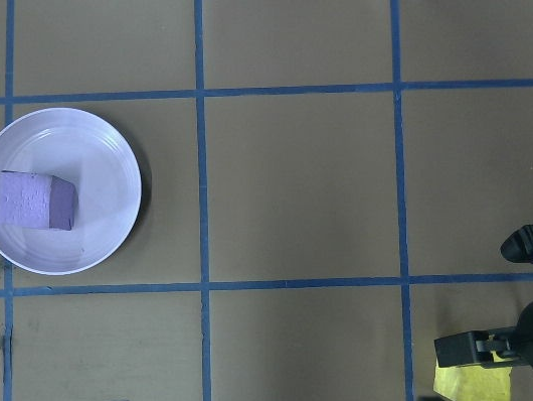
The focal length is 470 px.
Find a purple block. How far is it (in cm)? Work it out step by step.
Pixel: (33, 201)
Edges: (33, 228), (38, 175)
Size in the image = √((38 - 33)² + (228 - 175)²) = 53 px
Physical size ≈ 5.8 cm
Depth = focal length · physical size / size in the image = 470 · 5.8 / 53 = 51.4 cm
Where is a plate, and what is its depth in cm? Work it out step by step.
Pixel: (66, 143)
Edges: (58, 108), (58, 274)
Size in the image = 274 - 108 = 166 px
Physical size ≈ 19.9 cm
Depth = focal length · physical size / size in the image = 470 · 19.9 / 166 = 56.3 cm
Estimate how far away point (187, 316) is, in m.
0.56
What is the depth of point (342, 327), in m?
0.56
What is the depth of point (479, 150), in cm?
56.6
